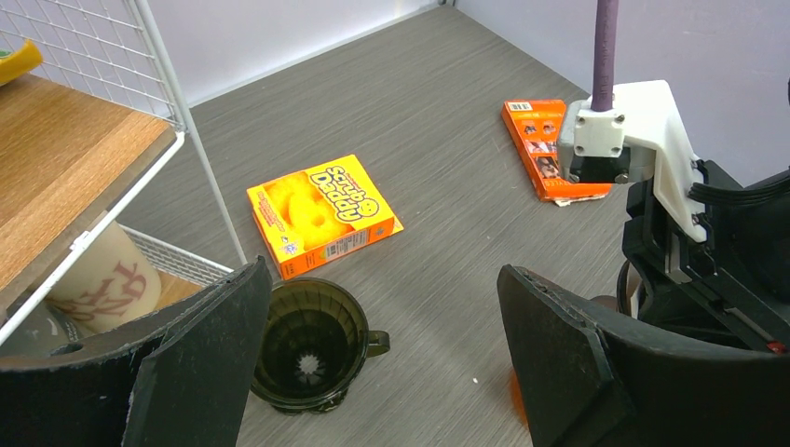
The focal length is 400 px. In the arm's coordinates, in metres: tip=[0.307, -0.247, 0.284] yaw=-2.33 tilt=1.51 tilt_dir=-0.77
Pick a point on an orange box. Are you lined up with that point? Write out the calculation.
Orange box: at (321, 213)
Where the gripper would land, going straight down: (360, 420)
Error right in the picture ≈ -0.053 m
Error up in the picture ≈ 0.197 m
Picture right, in the arm's axes = (cos(yaw), sin(yaw)) = (cos(-2.33), sin(-2.33)) = (-0.688, -0.725)
Picture up, in the arm's axes = (-sin(yaw), cos(yaw)) = (0.725, -0.688)
Move = error right × picture right + error up × picture up = -0.053 × (-0.688, -0.725) + 0.197 × (0.725, -0.688) = (0.179, -0.097) m
New position = tip + move = (0.307, -0.247) + (0.179, -0.097) = (0.486, -0.344) m
Length of the move = √(0.179² + (-0.097)²) = 0.204 m
Lined up (within 0.02 m)? 0.204 ≥ 0.02, so no
